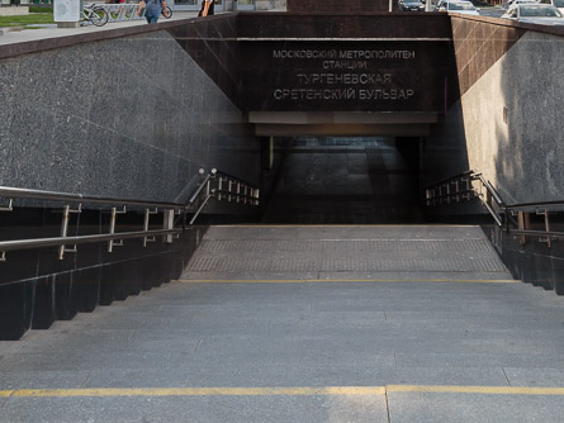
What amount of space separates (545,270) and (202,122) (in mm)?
7653

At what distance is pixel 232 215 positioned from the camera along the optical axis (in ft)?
69.2

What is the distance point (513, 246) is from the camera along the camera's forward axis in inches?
478

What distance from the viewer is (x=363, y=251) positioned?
11981 mm

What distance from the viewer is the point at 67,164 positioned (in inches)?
320

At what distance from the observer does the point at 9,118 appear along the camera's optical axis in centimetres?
647

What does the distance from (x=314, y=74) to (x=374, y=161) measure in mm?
14536

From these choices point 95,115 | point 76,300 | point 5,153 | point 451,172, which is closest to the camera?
point 5,153

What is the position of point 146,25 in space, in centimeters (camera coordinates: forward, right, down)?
(1131, -156, -214)

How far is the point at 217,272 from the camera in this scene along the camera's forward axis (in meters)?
11.0

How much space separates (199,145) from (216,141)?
2.20 m

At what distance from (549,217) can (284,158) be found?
27039 mm

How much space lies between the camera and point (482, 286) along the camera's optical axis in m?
8.88

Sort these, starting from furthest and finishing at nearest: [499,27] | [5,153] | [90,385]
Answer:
[499,27], [5,153], [90,385]

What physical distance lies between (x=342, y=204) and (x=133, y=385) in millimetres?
26056

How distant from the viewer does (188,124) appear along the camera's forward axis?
1491 cm

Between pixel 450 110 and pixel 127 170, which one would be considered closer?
pixel 127 170

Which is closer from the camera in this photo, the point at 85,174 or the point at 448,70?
the point at 85,174

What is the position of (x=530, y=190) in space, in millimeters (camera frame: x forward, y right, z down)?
(12899, 3242, -280)

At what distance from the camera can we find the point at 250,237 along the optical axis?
14.0 metres

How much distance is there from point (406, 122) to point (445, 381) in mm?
19936

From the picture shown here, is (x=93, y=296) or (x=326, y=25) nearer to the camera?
(x=93, y=296)

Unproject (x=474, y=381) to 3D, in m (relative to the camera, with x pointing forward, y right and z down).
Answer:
(4.31, 0.82, 0.72)
